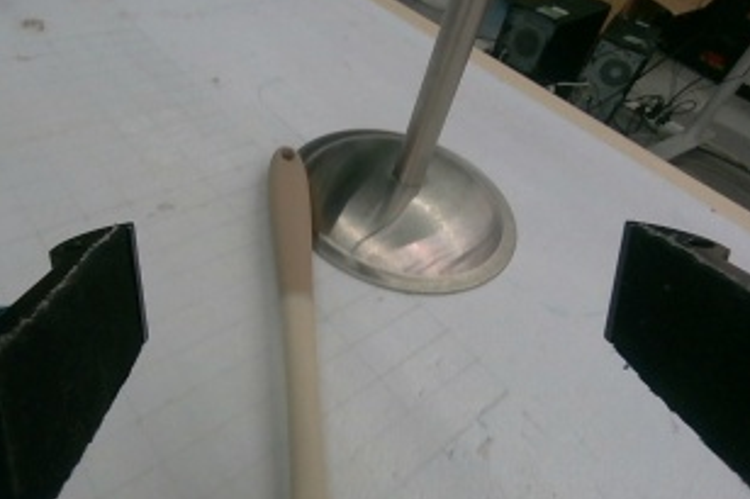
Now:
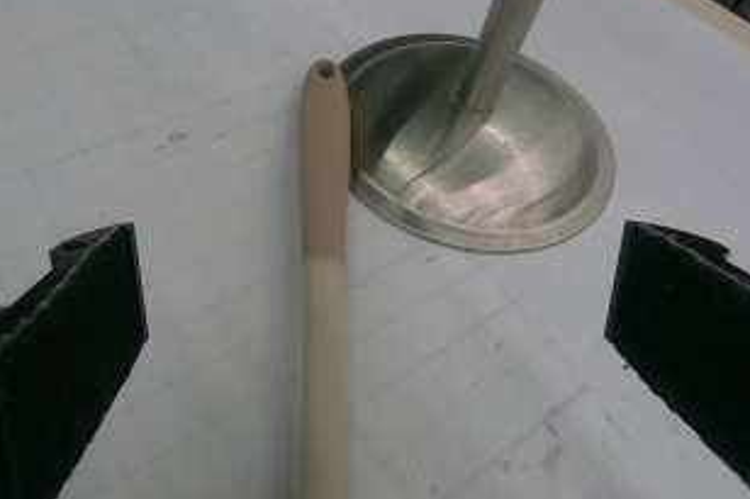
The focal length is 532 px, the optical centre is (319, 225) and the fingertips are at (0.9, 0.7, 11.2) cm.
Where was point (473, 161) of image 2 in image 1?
[409, 225]
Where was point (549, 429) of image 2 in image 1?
[481, 425]
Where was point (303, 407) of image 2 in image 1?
[287, 410]
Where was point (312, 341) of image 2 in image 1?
[292, 359]
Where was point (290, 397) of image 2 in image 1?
[275, 406]
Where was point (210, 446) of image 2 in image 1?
[209, 448]
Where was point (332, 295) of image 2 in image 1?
[306, 324]
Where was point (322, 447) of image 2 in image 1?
[306, 437]
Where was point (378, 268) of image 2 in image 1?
[338, 307]
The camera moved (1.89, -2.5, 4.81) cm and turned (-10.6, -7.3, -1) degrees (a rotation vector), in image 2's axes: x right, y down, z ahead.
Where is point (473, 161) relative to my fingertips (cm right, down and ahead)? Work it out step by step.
In image 1: (409, 225)
Lens distortion: small
With the camera's turn undone = (409, 225) rotated by (10.6, 7.3, 1) degrees = (484, 126)
Parallax in y = 126 - 161 = -35 px
Pixels from centre = 126 - 225 = -99 px
Depth = (focal length × move down - pixels from centre × move ahead) / parallax = (532 × (-2.5) - (-99) × 4.81) / (-35) = (-1330 - (-476.19)) / (-35) = -853.81 / (-35) = 24.4 cm
Right of the camera = (x - centre x) × depth / focal length = (473 - 319) × 24.4 / 532 = 7.1 cm
Down from the camera = (y - centre y) × depth / focal length = (161 - 225) × 24.4 / 532 = -2.9 cm
From the fingertips = (right, down, depth) - fingertips = (7.1, -2.9, 24.4) - (0.9, 0.7, 11.2) = (6.2, -3.6, 13.2) cm
Is that point where the fingertips would close? no
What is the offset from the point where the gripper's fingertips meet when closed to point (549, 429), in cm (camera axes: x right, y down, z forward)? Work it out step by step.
In image 1: (481, 425)
Lens distortion: small
With the camera's turn undone = (481, 425) rotated by (10.6, 7.3, 1) degrees = (545, 329)
Parallax in y = 329 - 429 = -100 px
Pixels from centre = 329 - 225 = 104 px
Depth = (focal length × move down - pixels from centre × move ahead) / parallax = (532 × (-2.5) - 104 × 4.81) / (-100) = (-1330 - 500.24) / (-100) = -1830.24 / (-100) = 18.3 cm
Right of the camera = (x - centre x) × depth / focal length = (549 - 319) × 18.3 / 532 = 7.9 cm
Down from the camera = (y - centre y) × depth / focal length = (429 - 225) × 18.3 / 532 = 7.0 cm
From the fingertips = (right, down, depth) - fingertips = (7.9, 7.0, 18.3) - (0.9, 0.7, 11.2) = (7.0, 6.3, 7.1) cm
Is that point where the fingertips would close? no
